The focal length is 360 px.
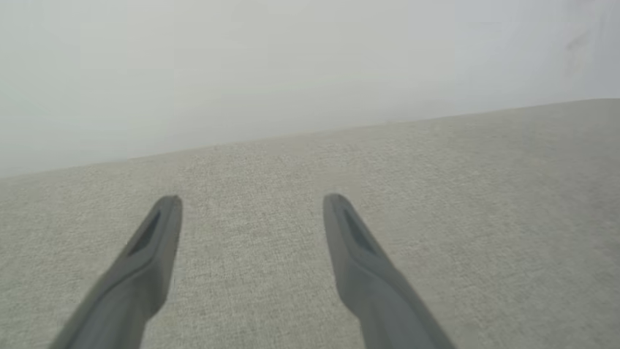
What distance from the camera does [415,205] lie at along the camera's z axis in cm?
27.2

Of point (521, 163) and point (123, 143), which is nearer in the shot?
point (521, 163)

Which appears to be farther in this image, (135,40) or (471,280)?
(135,40)

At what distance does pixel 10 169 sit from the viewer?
48.7 cm

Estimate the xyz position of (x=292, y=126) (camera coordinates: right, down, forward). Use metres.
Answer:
(-0.029, -0.080, 0.594)

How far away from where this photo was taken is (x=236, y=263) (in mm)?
216

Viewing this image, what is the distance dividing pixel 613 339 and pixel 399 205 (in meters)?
0.13

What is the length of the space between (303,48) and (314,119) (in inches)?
4.57

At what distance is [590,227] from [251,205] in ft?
0.77

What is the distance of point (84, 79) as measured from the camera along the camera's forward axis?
463 millimetres

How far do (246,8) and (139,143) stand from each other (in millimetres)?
256

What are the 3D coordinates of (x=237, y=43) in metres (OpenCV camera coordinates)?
(-0.103, -0.187, 0.503)

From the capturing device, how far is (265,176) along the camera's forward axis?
0.31 m

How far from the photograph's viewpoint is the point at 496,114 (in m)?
0.44

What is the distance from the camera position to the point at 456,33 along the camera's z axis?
60.4 cm

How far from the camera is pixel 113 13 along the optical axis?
437 mm

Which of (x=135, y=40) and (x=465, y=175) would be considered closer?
(x=465, y=175)
